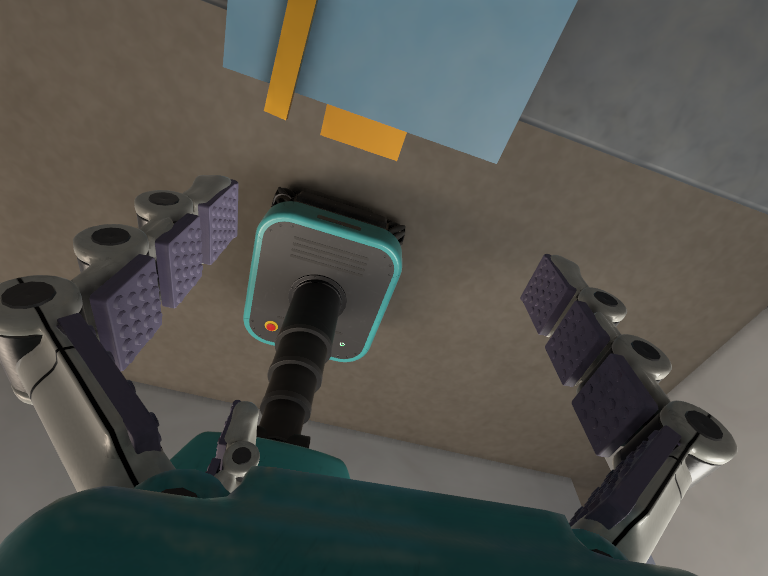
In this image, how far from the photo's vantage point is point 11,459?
1.517 m

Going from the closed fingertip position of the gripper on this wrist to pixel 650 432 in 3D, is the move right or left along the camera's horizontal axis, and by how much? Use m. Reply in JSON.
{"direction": "right", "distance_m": 0.062}

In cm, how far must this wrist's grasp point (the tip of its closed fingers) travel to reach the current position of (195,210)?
6.8

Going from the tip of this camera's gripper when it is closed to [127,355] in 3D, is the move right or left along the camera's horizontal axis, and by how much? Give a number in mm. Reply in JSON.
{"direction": "left", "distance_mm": 62}

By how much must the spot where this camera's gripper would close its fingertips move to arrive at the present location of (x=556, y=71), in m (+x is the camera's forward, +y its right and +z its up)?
(0.229, 0.167, 0.196)

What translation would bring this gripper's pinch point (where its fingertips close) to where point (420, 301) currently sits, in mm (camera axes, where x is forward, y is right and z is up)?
(1450, 149, -74)

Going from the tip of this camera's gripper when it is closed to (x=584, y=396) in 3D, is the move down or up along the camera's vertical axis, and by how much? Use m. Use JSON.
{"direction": "down", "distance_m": 0.049}

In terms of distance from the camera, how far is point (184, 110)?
3.943ft

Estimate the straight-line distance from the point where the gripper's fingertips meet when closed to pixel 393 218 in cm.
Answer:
126.4

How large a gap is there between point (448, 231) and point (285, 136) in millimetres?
647

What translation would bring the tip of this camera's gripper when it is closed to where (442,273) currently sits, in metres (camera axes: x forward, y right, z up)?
(1.369, 0.229, 0.040)

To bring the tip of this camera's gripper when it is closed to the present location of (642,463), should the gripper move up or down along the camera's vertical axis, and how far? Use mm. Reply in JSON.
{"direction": "down", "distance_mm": 52}

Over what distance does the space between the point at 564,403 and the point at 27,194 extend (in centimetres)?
244.2

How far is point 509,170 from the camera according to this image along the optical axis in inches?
50.39

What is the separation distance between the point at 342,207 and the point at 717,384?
1772 millimetres

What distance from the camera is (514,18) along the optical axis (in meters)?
0.304

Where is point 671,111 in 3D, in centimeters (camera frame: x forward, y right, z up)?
(39.5, 29.6, 18.2)

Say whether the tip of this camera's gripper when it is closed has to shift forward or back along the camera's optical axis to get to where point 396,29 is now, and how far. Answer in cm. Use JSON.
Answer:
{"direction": "forward", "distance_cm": 16.2}

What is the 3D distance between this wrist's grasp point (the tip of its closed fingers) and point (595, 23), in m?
0.363

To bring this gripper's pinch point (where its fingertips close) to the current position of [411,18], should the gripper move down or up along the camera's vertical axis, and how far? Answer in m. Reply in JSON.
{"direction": "up", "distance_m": 0.198}
